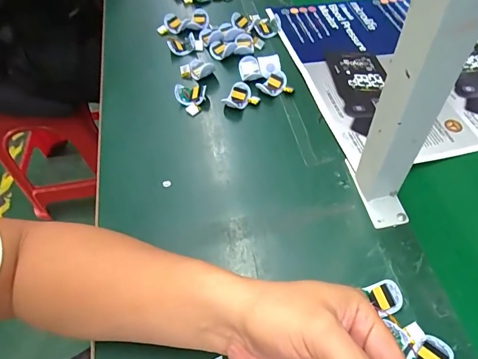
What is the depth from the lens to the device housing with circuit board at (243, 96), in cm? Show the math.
Opposite edges: (232, 86), (257, 105)
Actual size across the view ≈ 4.4 cm
Size in the image = √((257 - 232)² + (105 - 86)²) = 31 px
Focal length ≈ 360 px
Depth = focal length · actual size / size in the image = 360 · 4.4 / 31 = 51.1 cm
